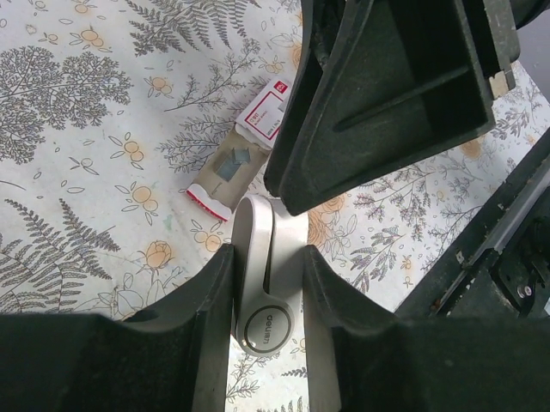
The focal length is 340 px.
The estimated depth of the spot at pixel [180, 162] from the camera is 25.2 cm.
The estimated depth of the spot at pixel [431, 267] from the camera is 32.3 cm.
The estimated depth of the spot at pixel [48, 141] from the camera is 22.0 cm.
